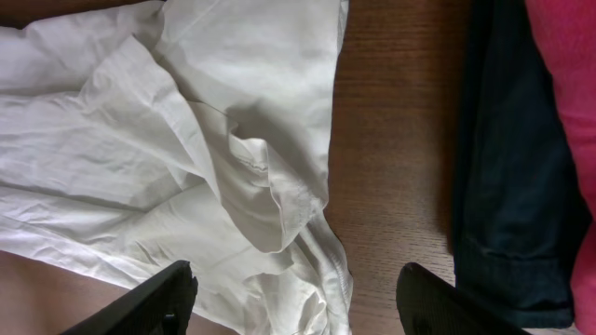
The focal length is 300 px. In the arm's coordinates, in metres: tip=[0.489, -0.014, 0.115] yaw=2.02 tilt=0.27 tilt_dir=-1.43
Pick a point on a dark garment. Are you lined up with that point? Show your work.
Dark garment: pixel (522, 219)
Spot straight below the gripper: (341, 158)
Offset right in the picture ~ 0.088 m
Offset up in the picture ~ -0.001 m
Picture right, in the arm's axes = (cos(yaw), sin(yaw)) = (cos(2.02), sin(2.02)) = (-0.434, 0.901)
Picture up, in the arm's axes = (-sin(yaw), cos(yaw)) = (-0.901, -0.434)
Move = offset right * picture right + offset up * picture up = 0.088 * (-0.434, 0.901) + (-0.001) * (-0.901, -0.434) = (-0.037, 0.080) m
Goal = tip + move = (0.489, -0.014) + (-0.037, 0.080) = (0.452, 0.066) m
Distance to move = sqrt((-0.037)**2 + 0.080**2) = 0.088 m
Lined up (within 0.02 m)? 0.088 >= 0.02, so no
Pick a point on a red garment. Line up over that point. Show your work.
Red garment: pixel (562, 19)
Spot straight below the gripper: (341, 158)
Offset right in the picture ~ 0.071 m
Offset up in the picture ~ 0.076 m
Picture right, in the arm's axes = (cos(yaw), sin(yaw)) = (cos(2.02), sin(2.02)) = (-0.434, 0.901)
Picture up, in the arm's axes = (-sin(yaw), cos(yaw)) = (-0.901, -0.434)
Move = offset right * picture right + offset up * picture up = 0.071 * (-0.434, 0.901) + 0.076 * (-0.901, -0.434) = (-0.099, 0.031) m
Goal = tip + move = (0.489, -0.014) + (-0.099, 0.031) = (0.390, 0.017) m
Distance to move = sqrt((-0.099)**2 + 0.031**2) = 0.104 m
Lined up to begin with (within 0.02 m)? 0.104 >= 0.02, so no
